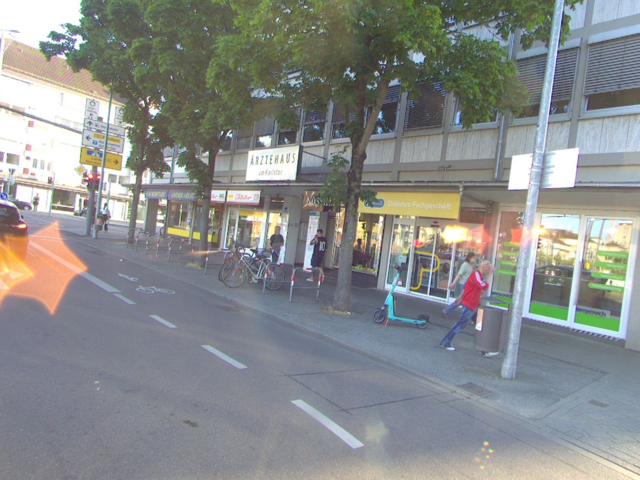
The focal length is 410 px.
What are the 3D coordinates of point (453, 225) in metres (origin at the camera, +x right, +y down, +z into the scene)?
(4.01, -0.41, 11.97)

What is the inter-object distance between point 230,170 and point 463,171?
1338 centimetres

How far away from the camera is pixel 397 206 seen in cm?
1150

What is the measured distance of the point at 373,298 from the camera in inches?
469

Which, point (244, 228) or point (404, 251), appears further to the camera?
point (244, 228)

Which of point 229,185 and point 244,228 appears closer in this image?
point 229,185

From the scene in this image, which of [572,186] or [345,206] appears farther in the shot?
[345,206]

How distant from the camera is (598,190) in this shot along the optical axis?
7641 millimetres

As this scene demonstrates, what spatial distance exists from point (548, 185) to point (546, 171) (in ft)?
0.68

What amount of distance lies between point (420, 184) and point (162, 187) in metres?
17.2

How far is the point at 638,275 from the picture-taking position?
27.5ft

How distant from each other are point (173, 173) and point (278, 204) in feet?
35.8

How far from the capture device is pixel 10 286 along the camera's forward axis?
25.4 feet

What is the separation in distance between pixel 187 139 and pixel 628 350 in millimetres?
13165

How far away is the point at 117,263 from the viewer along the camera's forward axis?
44.9 feet

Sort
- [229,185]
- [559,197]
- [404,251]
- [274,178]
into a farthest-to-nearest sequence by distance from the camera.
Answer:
[229,185], [274,178], [404,251], [559,197]

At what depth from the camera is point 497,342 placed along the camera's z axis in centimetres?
553

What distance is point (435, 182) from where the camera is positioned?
41.3ft

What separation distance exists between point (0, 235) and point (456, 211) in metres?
11.0

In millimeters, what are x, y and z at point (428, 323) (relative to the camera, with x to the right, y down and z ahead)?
(2240, 1650, 8240)

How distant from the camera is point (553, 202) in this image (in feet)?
31.0

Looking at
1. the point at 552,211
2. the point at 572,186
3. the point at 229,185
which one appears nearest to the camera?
the point at 572,186

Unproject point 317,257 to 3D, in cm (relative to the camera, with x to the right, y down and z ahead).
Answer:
(-7, 57, 1374)
